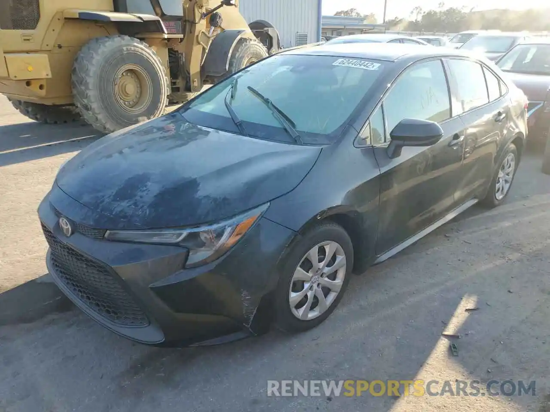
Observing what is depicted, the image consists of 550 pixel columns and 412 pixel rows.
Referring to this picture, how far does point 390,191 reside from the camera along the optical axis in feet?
10.1

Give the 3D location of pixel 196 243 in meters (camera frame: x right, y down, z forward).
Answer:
(-0.38, 0.18, 2.26)

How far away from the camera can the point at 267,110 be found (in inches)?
128

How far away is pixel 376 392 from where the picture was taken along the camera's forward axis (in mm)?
2463

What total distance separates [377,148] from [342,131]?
0.92 ft

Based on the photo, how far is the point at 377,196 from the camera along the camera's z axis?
9.71 feet

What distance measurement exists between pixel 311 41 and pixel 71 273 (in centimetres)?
2117

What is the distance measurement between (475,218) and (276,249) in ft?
9.98

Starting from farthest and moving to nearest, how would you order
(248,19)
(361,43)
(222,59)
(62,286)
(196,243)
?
(248,19), (222,59), (361,43), (62,286), (196,243)

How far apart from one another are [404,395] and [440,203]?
67.9 inches

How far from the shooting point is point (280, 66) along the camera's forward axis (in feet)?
12.1

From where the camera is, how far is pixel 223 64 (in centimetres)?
830

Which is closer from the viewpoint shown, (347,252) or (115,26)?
(347,252)

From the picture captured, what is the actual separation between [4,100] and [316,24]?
14.7 metres

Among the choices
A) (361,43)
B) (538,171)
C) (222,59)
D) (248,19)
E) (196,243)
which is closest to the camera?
(196,243)

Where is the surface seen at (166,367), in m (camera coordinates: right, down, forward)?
(-0.60, 0.89, 2.58)

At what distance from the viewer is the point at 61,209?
2533 millimetres

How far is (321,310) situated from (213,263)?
3.07ft

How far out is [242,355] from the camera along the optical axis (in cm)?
268

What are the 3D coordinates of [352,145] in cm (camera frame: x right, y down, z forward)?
(48, -37, 288)

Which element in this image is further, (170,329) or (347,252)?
(347,252)

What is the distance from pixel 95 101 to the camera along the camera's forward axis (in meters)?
6.69

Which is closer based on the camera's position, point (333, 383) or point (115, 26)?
point (333, 383)
